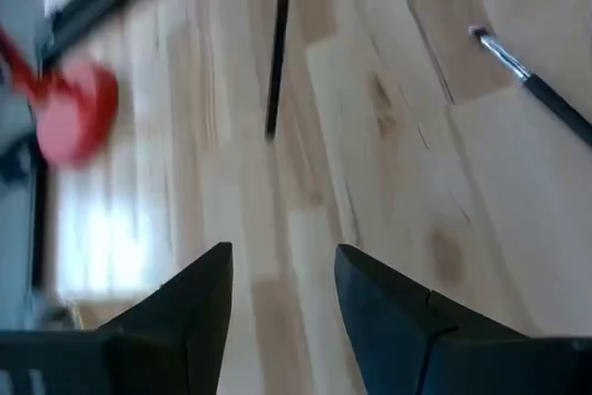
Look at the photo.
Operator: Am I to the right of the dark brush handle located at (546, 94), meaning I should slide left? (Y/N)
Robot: N.
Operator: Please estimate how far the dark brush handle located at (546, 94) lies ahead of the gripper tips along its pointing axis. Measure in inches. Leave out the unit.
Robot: 5.0
